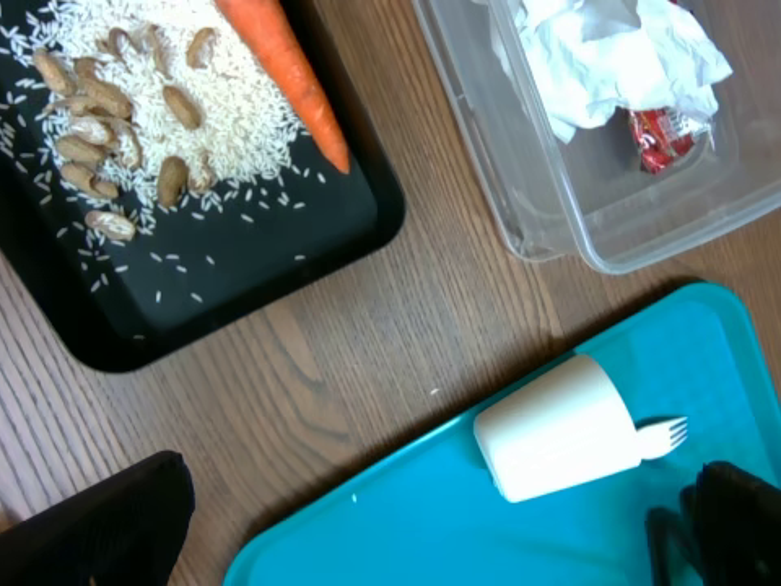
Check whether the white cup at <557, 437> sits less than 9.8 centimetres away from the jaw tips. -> no
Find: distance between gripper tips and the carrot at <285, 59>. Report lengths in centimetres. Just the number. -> 25.7
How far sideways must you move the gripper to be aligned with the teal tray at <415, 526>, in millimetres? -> left: 19
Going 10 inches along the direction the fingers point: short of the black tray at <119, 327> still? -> no
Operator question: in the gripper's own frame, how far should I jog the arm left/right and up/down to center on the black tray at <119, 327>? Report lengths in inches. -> left: 7.2; down: 3.0
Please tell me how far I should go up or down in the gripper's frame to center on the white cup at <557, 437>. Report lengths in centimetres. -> down: 14.6
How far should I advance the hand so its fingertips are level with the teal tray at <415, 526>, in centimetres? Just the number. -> 18.3
